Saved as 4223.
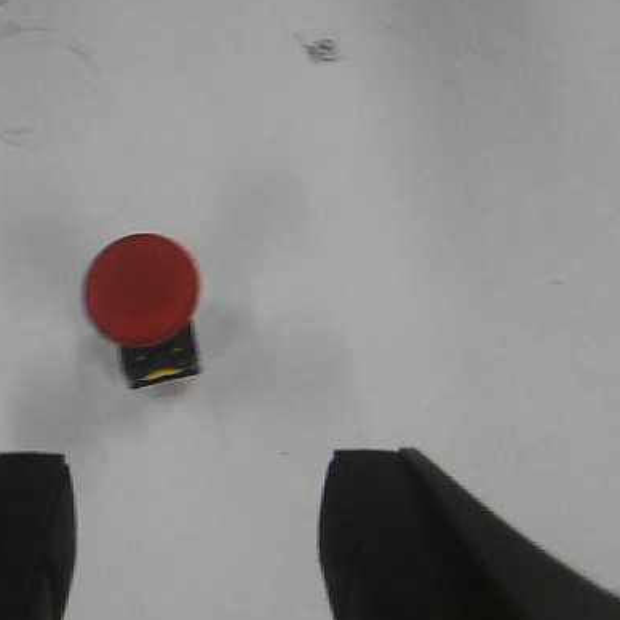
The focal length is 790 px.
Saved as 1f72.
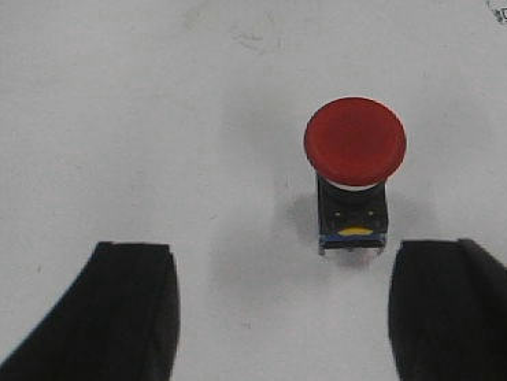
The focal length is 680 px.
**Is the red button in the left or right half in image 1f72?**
Right

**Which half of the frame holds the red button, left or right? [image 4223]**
Left

